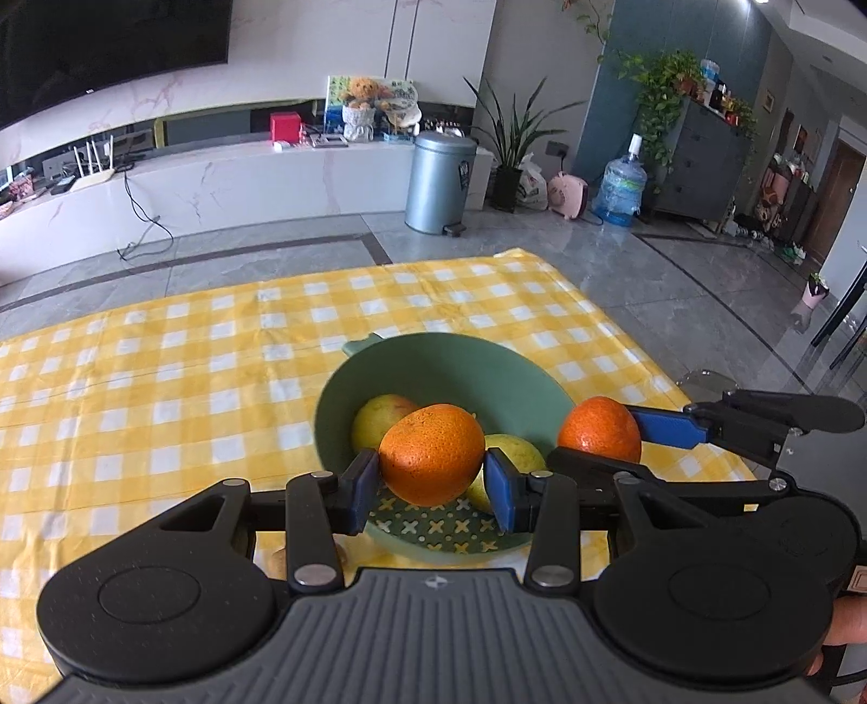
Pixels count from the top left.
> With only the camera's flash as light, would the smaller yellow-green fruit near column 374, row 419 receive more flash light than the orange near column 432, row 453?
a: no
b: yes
a: no
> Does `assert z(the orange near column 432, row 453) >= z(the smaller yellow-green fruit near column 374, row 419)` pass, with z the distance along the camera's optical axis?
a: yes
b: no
b: no
